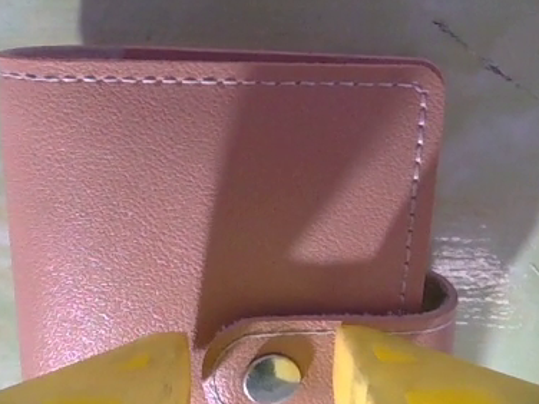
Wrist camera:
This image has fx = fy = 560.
(1) gripper aperture needed for the metal snap at (273, 377)?
Solution: 10 millimetres
(2) Estimate depth: the holder at (220, 195).
(A) 49 millimetres
(B) 288 millimetres
(C) 159 millimetres
(D) 88 millimetres
Solution: (D) 88 millimetres
